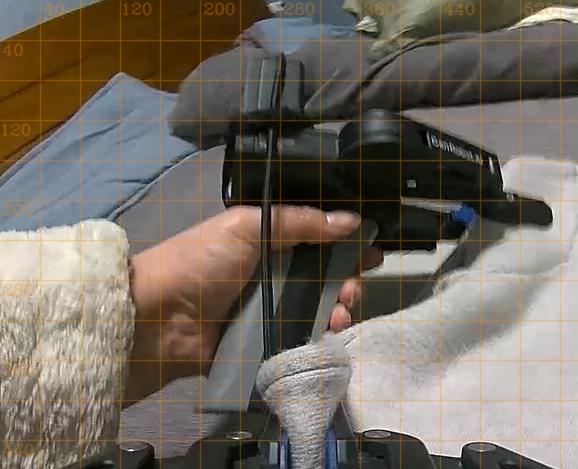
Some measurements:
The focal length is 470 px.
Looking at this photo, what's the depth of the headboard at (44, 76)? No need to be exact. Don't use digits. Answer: one hundred thirty-seven centimetres
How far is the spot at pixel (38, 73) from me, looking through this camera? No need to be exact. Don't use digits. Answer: one hundred thirty-six centimetres
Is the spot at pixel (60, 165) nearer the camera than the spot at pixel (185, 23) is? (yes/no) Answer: yes
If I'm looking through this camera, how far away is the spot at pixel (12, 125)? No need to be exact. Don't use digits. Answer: one hundred twenty-nine centimetres
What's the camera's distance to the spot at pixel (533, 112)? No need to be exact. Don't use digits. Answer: sixty-five centimetres
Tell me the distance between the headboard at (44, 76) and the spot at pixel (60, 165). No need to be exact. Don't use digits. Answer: thirty-seven centimetres
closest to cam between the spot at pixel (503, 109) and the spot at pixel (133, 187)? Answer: the spot at pixel (503, 109)
